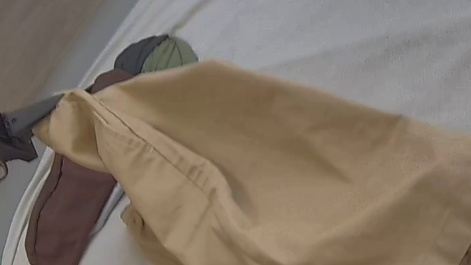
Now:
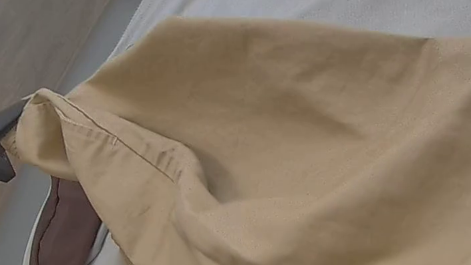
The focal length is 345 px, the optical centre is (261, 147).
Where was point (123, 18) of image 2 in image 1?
[126, 1]
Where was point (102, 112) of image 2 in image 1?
[136, 121]
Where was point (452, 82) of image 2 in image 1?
[408, 156]
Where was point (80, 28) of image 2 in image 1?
[84, 7]
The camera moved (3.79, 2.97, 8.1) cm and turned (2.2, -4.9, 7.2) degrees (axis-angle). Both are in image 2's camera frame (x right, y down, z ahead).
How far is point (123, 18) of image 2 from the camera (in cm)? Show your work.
Same point in image 1: (126, 1)
Lens distortion: too large to triangulate
Estimated depth ~ 110.7 cm
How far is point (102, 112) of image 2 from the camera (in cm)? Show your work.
Same point in image 1: (136, 121)
Lens distortion: too large to triangulate
Estimated depth ~ 26.5 cm
